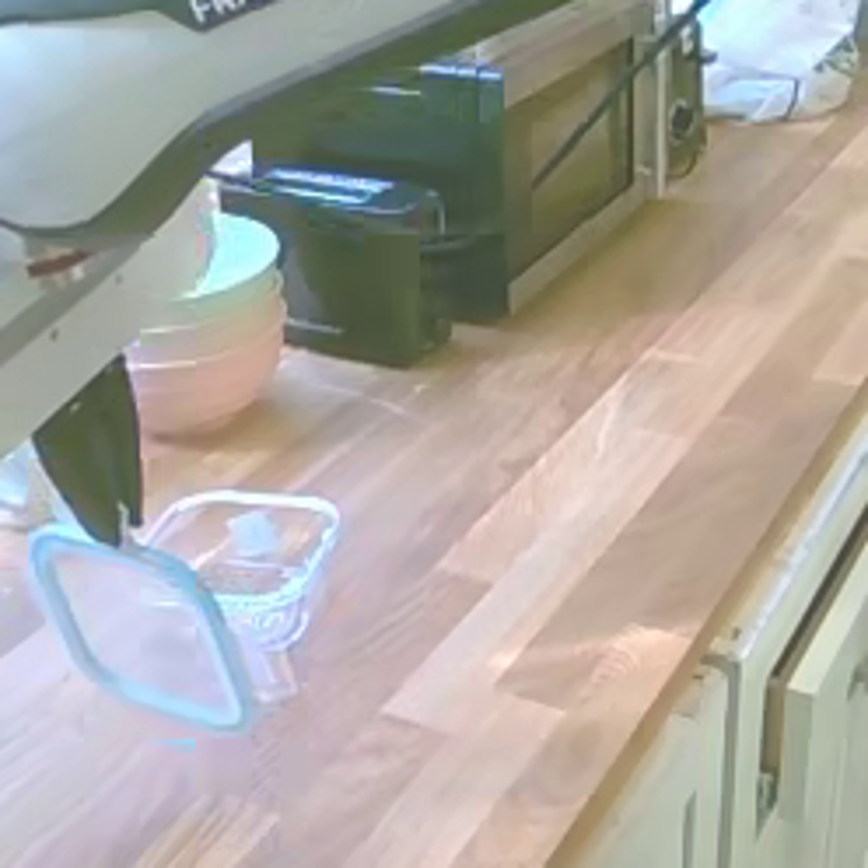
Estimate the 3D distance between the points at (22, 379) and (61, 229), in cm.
17.0
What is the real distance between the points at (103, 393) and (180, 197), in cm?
23.6
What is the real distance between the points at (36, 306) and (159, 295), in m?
0.08
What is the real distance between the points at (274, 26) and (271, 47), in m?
0.006
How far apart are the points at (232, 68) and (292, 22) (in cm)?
2.2
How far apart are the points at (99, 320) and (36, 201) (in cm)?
20.4
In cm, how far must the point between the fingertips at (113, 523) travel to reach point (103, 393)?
8.0
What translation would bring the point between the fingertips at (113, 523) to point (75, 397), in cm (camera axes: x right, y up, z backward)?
-0.2, 6.2, 6.6
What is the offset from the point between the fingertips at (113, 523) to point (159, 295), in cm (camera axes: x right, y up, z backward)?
3.0, 10.9, 3.9
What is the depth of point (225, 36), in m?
0.38
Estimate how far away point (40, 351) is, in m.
0.58
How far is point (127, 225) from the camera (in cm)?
41.8
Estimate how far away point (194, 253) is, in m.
0.66
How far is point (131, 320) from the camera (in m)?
0.63
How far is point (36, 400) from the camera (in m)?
0.58
